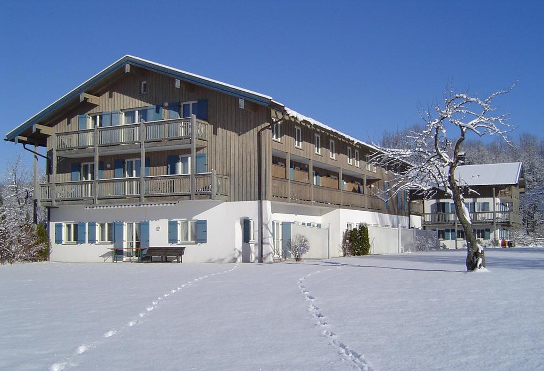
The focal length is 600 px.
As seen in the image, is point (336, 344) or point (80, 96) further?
point (80, 96)

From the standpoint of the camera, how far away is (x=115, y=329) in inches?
381

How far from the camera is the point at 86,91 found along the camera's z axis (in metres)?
31.0

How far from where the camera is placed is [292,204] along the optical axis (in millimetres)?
29344

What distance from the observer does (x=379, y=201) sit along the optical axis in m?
40.4

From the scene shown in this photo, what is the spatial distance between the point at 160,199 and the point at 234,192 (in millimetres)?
3524

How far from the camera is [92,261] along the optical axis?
30.7 metres

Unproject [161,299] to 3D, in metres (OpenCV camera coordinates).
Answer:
(-2.43, 2.50, 13.12)

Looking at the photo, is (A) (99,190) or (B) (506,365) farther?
(A) (99,190)

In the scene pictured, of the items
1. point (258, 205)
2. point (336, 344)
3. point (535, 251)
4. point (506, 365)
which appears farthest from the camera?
point (535, 251)

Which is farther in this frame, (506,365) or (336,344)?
(336,344)

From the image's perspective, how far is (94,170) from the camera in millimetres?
30297

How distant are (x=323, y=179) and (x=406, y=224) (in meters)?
14.1

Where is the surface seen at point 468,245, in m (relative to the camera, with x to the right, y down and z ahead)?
(5.70, 1.74, 17.39)

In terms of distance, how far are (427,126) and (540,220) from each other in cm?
4862

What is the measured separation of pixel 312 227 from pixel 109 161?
11.1m

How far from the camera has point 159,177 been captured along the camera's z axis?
2809 centimetres

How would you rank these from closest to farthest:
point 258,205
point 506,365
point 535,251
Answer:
point 506,365 → point 258,205 → point 535,251

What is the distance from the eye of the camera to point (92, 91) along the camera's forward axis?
3123 centimetres

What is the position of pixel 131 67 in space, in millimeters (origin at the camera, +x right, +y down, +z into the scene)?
(-7028, -5925, 29953)

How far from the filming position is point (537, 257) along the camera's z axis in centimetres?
2542

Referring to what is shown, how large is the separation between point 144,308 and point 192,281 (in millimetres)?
5374

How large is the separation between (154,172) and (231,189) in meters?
4.56
